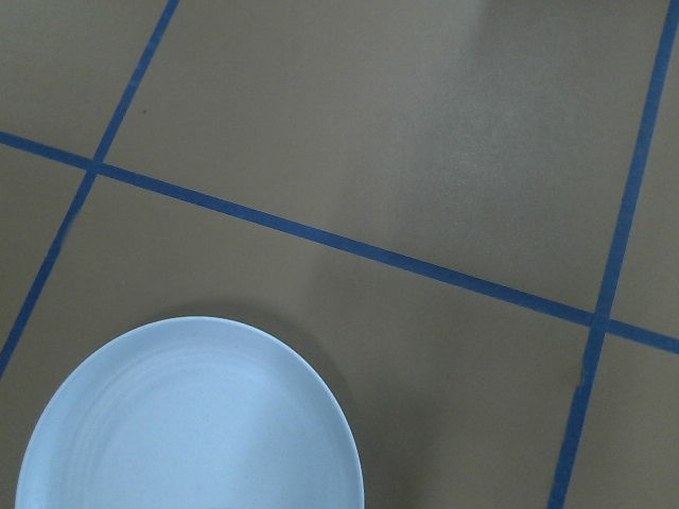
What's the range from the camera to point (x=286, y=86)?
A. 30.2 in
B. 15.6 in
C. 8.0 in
B
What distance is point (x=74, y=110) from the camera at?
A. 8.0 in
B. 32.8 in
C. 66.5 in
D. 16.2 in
D
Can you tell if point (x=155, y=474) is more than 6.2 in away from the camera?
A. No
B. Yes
B
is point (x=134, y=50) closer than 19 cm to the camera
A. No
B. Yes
A
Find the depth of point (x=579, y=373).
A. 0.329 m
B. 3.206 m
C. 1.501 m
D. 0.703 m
A
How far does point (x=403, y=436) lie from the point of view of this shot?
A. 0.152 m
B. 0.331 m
B
